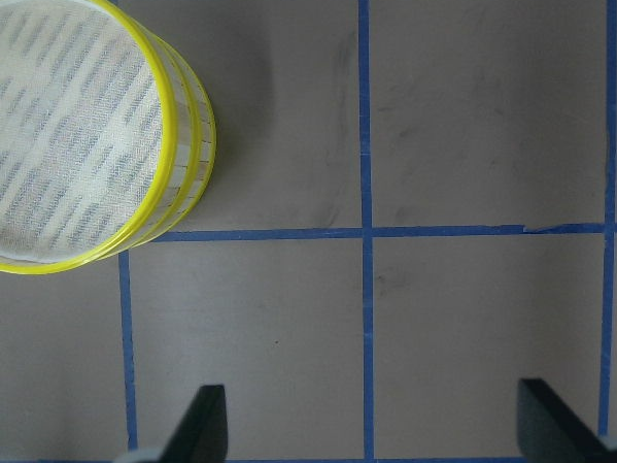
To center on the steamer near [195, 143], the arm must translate left.
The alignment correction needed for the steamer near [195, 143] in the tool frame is 12.7 cm left and 9.6 cm up.
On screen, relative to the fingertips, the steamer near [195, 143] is higher.
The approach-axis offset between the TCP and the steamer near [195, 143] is 24.9 cm.
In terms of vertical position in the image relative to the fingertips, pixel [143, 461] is further down.
